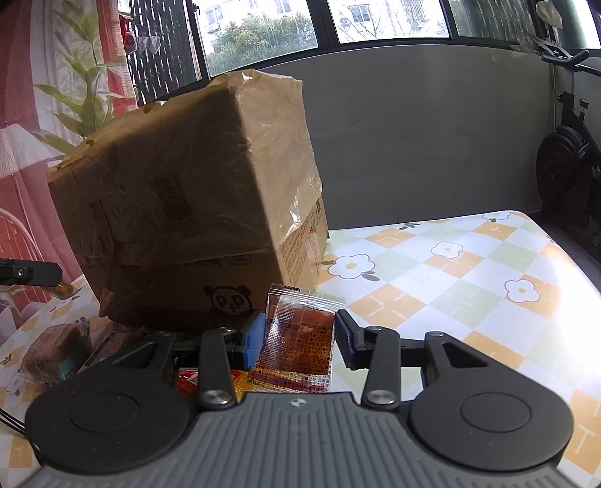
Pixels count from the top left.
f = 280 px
Is it the box at (188, 195) or the orange-brown snack packet at (301, 338) that's farther from the camera? the box
Say the depth of point (532, 170). 118.8 centimeters
How far is it from the box at (188, 195) over to the orange-brown snack packet at (301, 338)? 13.1 centimeters
